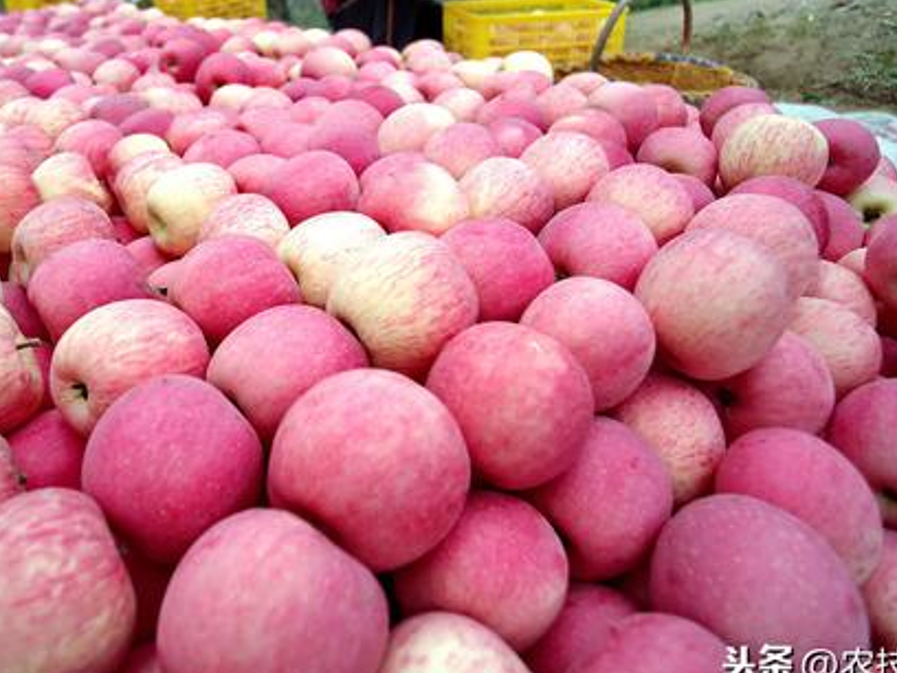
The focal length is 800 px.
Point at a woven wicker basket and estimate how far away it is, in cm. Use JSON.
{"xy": [665, 62], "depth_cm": 187.6}
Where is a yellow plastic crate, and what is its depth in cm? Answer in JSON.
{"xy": [533, 27], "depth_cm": 207.8}
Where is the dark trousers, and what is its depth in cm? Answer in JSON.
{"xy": [390, 14], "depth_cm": 257.7}
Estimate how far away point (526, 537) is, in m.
0.81
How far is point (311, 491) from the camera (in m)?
0.78
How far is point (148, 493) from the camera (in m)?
0.80
